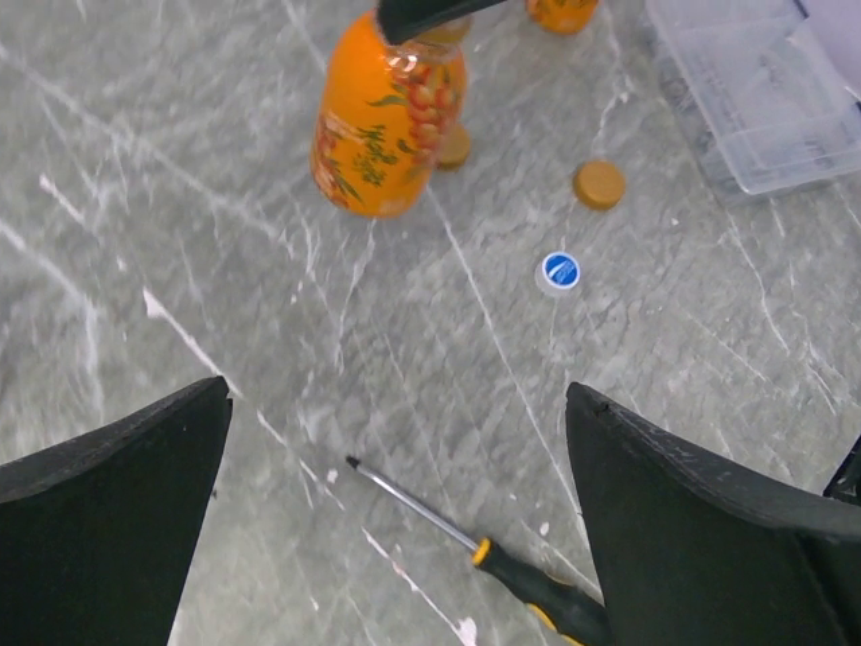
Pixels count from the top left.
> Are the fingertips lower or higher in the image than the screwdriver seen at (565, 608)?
In the image, the fingertips appear higher than the screwdriver seen at (565, 608).
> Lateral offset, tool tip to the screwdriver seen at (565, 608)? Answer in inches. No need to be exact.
The side-to-side move that centers the gripper on the screwdriver seen at (565, 608) is 4 inches right.
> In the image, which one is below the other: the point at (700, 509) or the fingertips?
In the image, the point at (700, 509) is below the fingertips.
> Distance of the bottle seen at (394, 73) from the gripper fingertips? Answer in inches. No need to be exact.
The bottle seen at (394, 73) sits 6 inches from the gripper's fingertips.
